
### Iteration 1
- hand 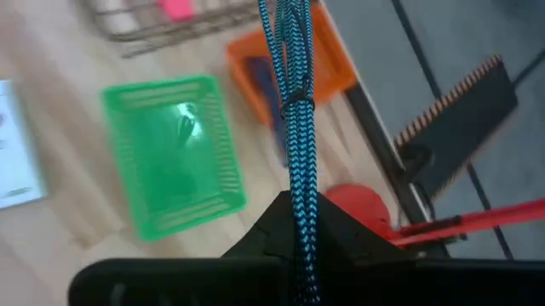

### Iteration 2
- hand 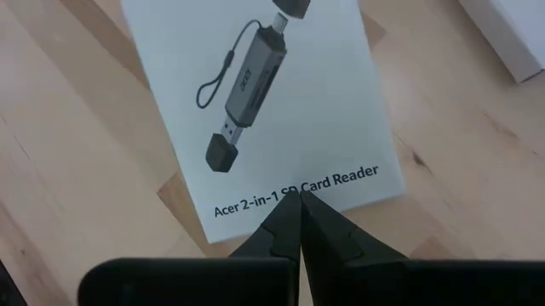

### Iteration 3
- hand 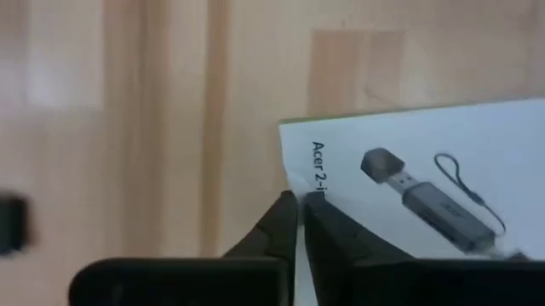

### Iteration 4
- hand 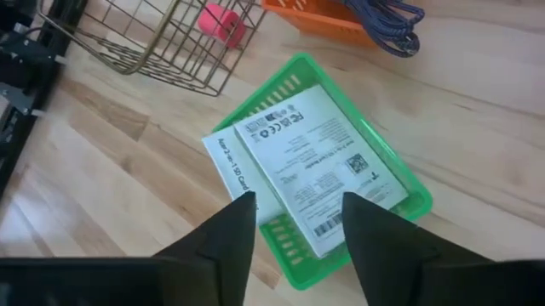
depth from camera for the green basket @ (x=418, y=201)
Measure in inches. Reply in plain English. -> Its depth is about 7.5 in.
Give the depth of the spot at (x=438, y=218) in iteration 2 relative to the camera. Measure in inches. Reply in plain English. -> Close to 3.7 in.
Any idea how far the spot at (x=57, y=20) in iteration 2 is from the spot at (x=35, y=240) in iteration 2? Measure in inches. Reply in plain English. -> I'd say 4.1 in.
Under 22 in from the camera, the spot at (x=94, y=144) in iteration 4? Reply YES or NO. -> YES
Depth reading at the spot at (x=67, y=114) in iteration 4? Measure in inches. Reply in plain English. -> Approximately 18.6 in.
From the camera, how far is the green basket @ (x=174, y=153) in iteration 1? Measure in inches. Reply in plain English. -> The camera is 13.1 in from the green basket @ (x=174, y=153) in iteration 1.
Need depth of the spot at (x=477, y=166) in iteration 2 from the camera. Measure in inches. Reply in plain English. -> Roughly 3.7 in.
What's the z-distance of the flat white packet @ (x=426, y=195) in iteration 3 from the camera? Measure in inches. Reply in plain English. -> About 3.9 in from the camera.
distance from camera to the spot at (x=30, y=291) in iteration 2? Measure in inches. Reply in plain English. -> The depth is 5.0 in.
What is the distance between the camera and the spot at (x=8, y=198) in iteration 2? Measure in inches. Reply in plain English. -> Depth: 5.2 in.
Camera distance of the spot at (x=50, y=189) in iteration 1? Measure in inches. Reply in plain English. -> The spot at (x=50, y=189) in iteration 1 sits about 11.1 in away.
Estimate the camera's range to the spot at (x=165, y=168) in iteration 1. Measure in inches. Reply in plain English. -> The camera is 12.9 in from the spot at (x=165, y=168) in iteration 1.
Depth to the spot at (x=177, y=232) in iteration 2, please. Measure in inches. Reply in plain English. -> It's roughly 4.6 in from the lens.
